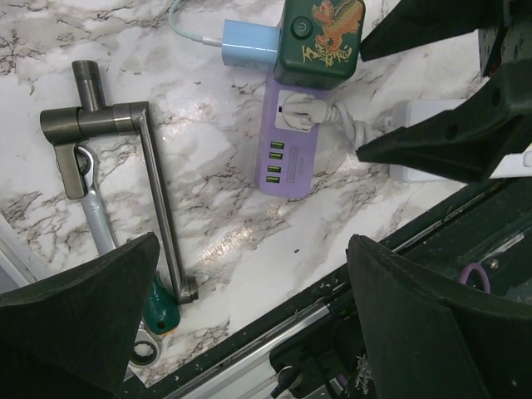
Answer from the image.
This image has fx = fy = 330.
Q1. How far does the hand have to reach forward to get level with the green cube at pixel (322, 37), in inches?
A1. Approximately 6.0 in

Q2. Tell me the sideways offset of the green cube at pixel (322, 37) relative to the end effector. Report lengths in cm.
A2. 4.5 cm right

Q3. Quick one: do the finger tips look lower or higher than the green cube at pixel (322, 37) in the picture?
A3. Lower

